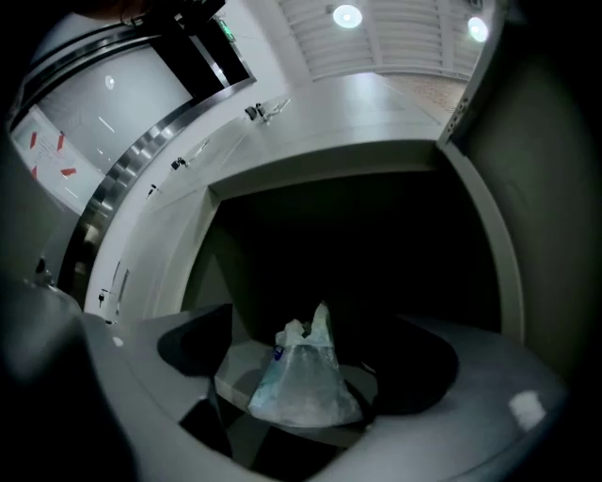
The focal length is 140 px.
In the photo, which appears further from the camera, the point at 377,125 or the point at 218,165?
the point at 218,165

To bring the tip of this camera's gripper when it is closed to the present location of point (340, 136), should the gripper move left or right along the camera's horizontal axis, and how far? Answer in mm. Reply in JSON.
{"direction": "right", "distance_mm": 43}

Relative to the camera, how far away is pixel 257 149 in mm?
159

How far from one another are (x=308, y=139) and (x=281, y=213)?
0.315 feet

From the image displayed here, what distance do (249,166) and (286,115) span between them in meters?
0.14

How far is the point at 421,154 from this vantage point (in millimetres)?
85

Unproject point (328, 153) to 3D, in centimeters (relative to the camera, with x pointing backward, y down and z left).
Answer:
(-11.0, -7.3, -2.4)

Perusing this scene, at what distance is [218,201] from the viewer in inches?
6.81

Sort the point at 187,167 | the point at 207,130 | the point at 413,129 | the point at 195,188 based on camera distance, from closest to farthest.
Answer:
the point at 413,129
the point at 195,188
the point at 187,167
the point at 207,130

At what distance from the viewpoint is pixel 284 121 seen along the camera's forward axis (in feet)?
0.59

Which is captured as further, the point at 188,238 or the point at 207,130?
the point at 207,130

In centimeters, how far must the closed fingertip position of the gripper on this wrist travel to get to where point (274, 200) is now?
12.0

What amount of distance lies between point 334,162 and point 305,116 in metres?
0.12

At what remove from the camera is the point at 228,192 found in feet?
0.54

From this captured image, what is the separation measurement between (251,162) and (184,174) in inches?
10.73

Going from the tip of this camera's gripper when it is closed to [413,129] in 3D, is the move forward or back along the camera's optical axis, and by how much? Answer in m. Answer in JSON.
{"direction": "back", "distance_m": 0.021}

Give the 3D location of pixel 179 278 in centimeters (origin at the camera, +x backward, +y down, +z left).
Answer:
(-12.4, 4.2, 13.3)

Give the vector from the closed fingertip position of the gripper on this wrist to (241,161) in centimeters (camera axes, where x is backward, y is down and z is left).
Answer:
(-5.1, -15.1, 6.8)

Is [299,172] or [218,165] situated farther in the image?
[218,165]

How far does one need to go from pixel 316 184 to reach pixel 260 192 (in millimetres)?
68

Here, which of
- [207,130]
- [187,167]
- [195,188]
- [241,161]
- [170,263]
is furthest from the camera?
[207,130]

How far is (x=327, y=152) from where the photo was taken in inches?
4.32

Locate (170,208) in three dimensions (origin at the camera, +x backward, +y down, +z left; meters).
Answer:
(-0.199, -0.056, 0.233)

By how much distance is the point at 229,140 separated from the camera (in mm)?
245

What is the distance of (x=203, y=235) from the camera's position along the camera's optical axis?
15.4cm

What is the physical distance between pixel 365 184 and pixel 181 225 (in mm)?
215

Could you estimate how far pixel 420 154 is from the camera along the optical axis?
85mm
